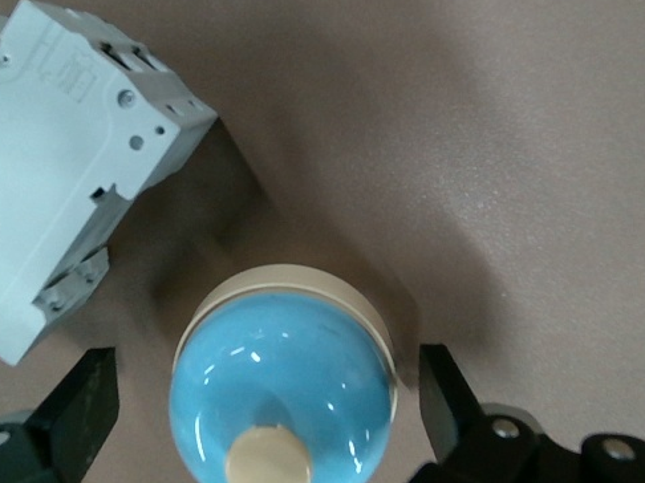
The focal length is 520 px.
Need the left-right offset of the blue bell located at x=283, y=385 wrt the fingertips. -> right: 0.6 centimetres
